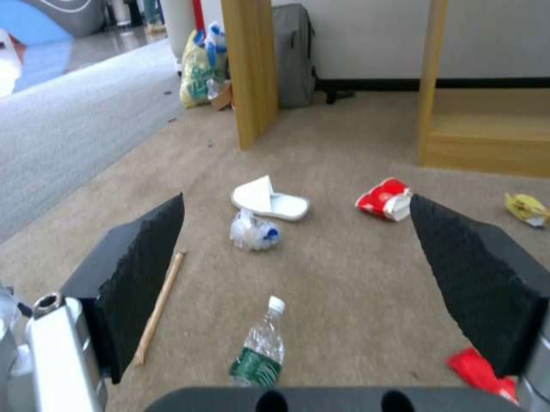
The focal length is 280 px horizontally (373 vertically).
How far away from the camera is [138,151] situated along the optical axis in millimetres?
1306

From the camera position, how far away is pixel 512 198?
2.315ft

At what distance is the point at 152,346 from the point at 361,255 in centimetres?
50.3

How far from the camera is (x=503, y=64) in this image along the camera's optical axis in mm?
1244

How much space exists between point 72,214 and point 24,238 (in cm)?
14.1

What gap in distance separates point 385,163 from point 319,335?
59.5 cm

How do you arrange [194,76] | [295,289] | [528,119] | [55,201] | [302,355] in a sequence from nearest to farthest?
[302,355] → [295,289] → [528,119] → [55,201] → [194,76]

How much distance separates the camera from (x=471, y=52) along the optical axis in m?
1.272

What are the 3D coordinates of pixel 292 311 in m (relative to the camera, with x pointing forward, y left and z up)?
(0.605, -0.036, -0.172)

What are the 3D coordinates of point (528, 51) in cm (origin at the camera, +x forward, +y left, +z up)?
(119.7, -110.1, 50.6)

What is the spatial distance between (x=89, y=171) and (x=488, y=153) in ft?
5.011

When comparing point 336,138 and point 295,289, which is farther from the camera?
point 336,138

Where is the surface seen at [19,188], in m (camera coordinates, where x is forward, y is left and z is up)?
(1.186, 1.110, 0.057)

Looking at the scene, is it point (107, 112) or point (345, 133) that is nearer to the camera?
point (345, 133)

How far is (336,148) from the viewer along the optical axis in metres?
1.091

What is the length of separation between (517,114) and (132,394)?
1.232 metres

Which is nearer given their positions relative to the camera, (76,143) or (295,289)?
(295,289)

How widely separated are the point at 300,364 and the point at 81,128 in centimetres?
176.2

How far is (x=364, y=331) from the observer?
55.1 centimetres

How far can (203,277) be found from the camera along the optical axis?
2.307 ft

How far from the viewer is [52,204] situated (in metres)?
1.059

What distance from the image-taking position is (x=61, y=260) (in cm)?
81.3

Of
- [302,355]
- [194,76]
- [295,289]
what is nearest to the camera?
[302,355]
